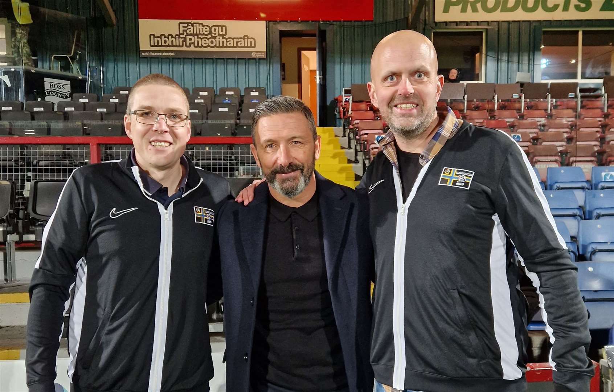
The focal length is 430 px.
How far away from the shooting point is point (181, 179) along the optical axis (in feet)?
5.20

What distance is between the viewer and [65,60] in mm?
9820

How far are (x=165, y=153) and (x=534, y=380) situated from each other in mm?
1985

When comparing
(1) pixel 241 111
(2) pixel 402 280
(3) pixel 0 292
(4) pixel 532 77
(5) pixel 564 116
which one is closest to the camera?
(2) pixel 402 280

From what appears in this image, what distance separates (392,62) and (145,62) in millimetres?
10463

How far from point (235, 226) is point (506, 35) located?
1112cm

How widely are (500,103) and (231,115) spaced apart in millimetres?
4480

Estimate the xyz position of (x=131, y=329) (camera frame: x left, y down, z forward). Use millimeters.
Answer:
(560, 425, 1377)

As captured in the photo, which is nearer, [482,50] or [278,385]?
[278,385]

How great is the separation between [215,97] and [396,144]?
28.2 feet

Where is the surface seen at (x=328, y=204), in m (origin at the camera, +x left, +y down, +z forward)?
(-0.08, 0.03, 1.55)

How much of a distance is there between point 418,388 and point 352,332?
0.86 ft

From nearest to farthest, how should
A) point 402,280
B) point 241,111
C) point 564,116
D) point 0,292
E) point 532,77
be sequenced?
point 402,280 < point 0,292 < point 564,116 < point 241,111 < point 532,77

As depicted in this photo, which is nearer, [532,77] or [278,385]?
[278,385]

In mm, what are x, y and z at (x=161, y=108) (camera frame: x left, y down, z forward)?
(507, -304, 1498)

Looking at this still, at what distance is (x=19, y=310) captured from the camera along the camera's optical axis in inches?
121

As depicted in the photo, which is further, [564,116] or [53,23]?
[53,23]

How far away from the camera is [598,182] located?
4758mm

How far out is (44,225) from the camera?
11.4 feet

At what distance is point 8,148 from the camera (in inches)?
138

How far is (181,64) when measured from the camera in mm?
10578

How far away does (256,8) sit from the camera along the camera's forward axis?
10.1m

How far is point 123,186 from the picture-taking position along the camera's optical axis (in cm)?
146
